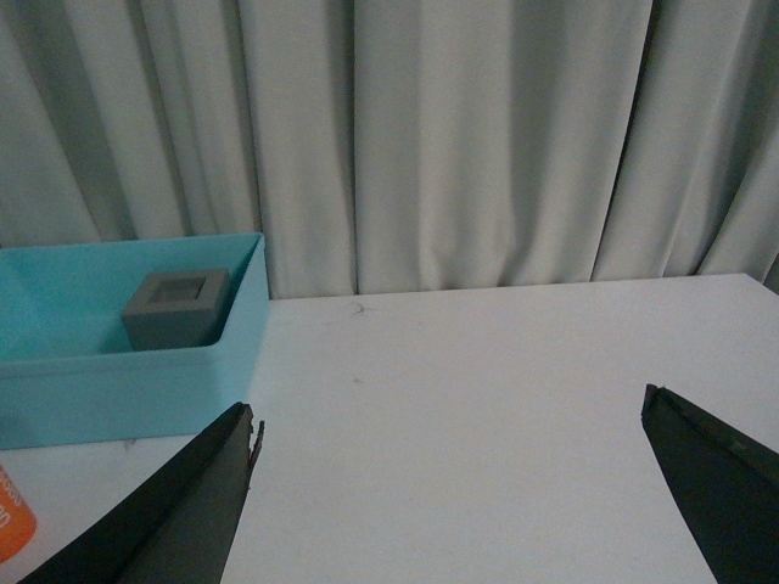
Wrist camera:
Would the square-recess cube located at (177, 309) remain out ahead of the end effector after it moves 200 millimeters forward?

yes

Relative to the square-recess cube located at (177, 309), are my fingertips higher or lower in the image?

The fingertips are lower in the image.

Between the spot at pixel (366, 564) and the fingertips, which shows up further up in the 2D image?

The fingertips are further up in the 2D image.

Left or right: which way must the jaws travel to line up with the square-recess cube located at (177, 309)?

For the square-recess cube located at (177, 309), it's left.

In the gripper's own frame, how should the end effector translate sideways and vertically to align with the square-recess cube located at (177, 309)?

Shift 219 millimeters left and 179 millimeters down.

